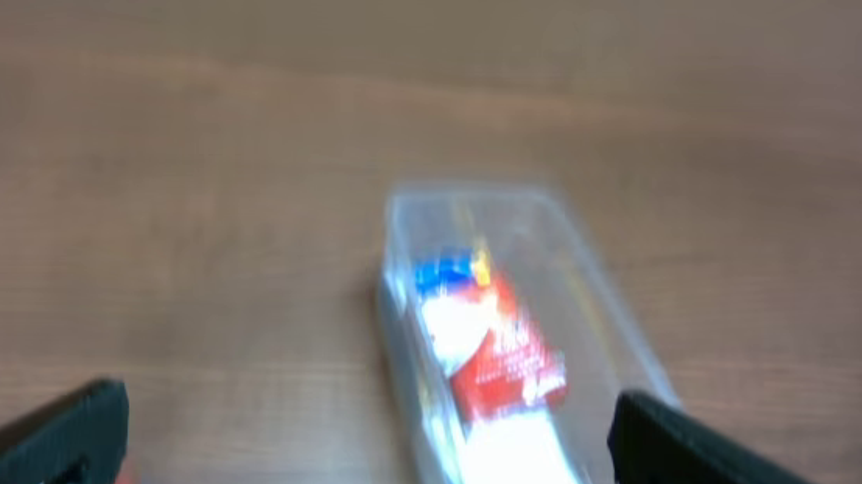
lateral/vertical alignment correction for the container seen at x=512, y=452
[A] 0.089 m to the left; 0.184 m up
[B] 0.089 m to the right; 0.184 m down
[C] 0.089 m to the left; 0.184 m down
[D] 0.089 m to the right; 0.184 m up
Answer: [B] 0.089 m to the right; 0.184 m down
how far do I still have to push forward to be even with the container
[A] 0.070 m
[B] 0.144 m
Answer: [B] 0.144 m
